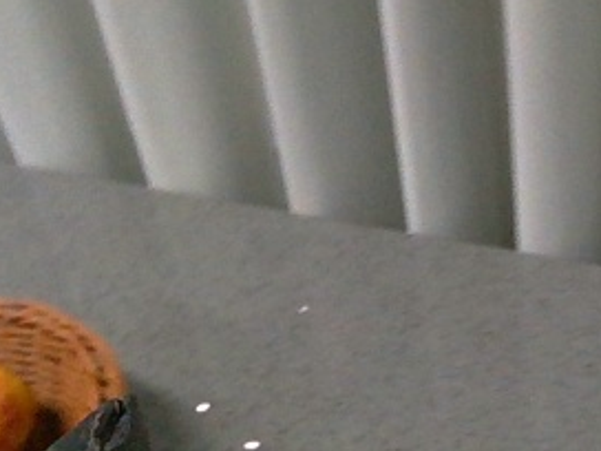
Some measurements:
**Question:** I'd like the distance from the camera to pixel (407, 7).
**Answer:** 0.534 meters

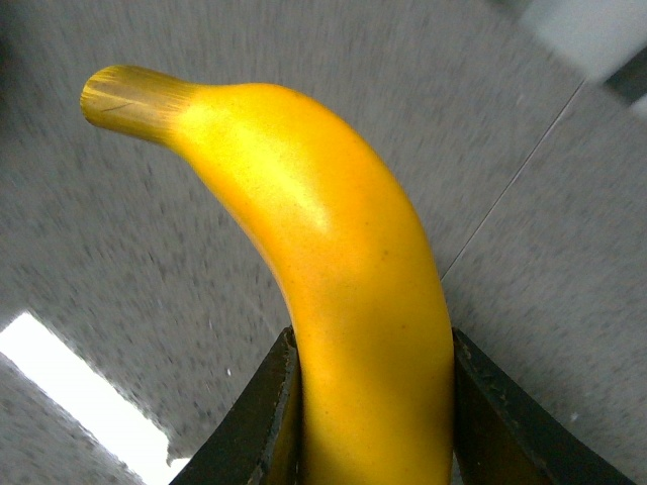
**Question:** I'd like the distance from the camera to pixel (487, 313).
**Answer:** 0.192 meters

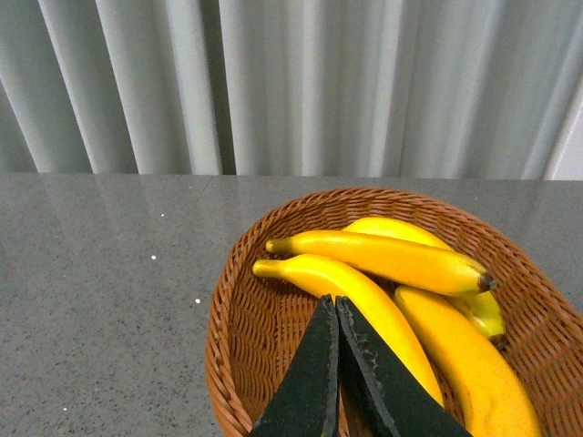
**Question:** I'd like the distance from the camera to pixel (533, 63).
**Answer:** 0.524 meters

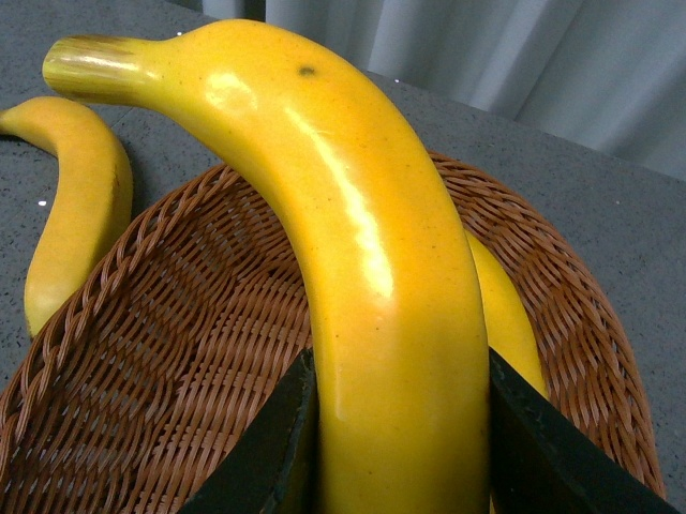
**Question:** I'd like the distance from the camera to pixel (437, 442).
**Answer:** 0.074 meters

